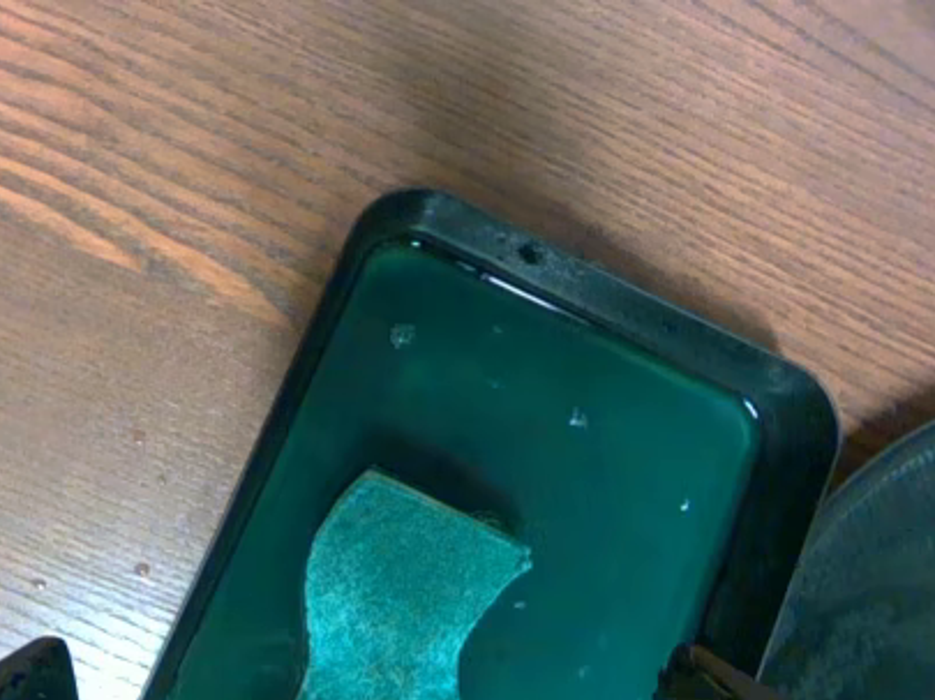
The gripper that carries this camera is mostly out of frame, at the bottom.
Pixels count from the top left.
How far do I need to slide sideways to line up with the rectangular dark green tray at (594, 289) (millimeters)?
Right: 82 mm
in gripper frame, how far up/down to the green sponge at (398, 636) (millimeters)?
Down: 103 mm
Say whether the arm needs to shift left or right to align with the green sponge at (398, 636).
Right
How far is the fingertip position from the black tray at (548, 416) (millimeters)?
209 mm
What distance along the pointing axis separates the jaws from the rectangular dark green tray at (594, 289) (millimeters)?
192 mm
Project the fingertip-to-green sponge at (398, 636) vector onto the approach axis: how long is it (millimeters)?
121 mm
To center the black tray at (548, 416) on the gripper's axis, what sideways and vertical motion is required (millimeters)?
Right: 70 mm, down: 55 mm
